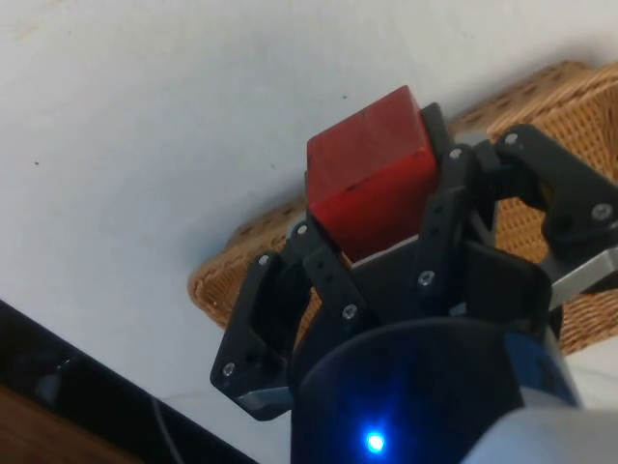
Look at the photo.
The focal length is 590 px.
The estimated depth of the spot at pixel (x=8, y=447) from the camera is 89.5 cm.
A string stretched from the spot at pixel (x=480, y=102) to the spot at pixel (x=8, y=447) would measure 84.7 cm.
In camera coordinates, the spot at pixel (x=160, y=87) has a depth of 43.3 cm.
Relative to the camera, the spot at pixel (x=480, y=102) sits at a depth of 44.8 cm.
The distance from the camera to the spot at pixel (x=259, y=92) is 43.8 cm.
